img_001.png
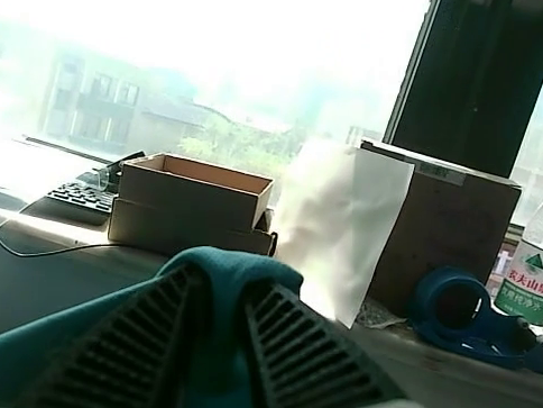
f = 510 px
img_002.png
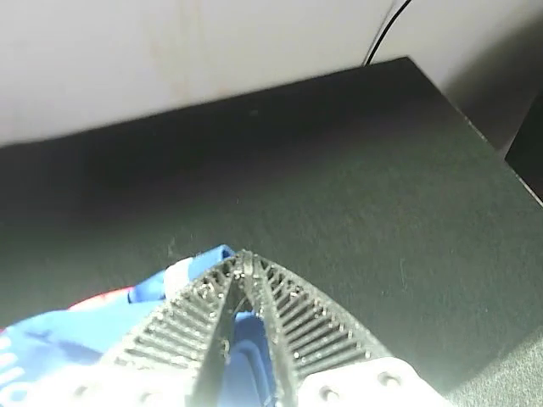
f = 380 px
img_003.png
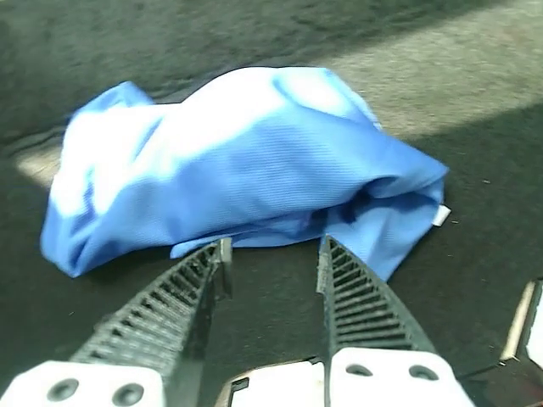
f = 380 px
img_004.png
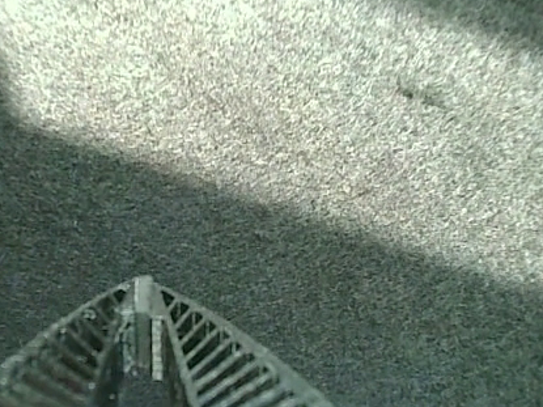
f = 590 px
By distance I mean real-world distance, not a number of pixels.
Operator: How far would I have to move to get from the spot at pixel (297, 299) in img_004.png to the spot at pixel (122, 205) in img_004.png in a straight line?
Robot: 2 inches
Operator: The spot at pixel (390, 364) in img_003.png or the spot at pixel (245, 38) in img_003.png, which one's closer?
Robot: the spot at pixel (390, 364) in img_003.png
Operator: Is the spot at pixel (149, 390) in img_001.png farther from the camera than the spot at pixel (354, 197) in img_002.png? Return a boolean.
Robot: false
